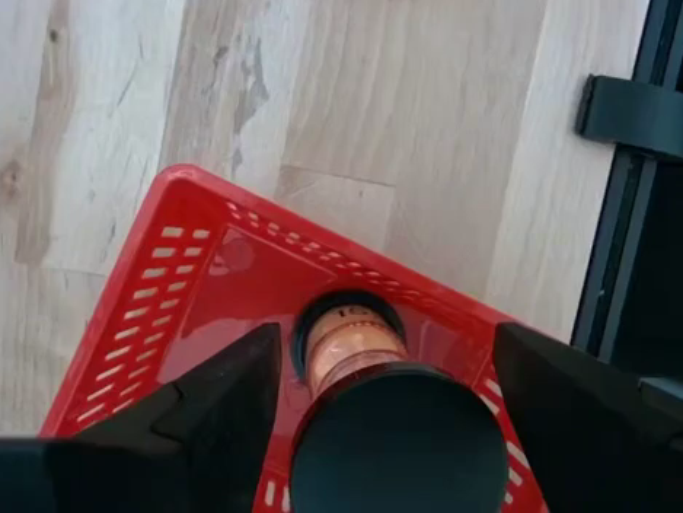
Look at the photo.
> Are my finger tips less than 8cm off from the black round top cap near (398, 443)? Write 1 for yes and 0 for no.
1
